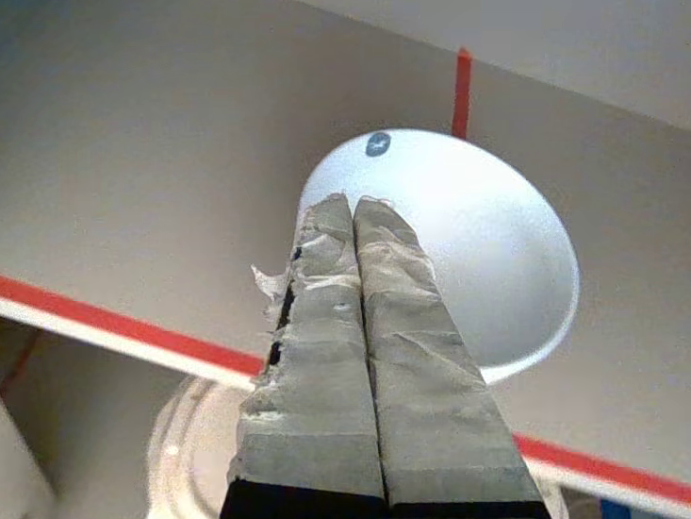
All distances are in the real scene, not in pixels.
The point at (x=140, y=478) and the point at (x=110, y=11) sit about 441 mm from each other.
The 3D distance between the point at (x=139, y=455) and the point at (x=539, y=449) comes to 454 mm.
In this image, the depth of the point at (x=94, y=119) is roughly 308 mm.
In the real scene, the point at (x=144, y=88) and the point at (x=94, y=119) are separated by 36 mm, point to point.
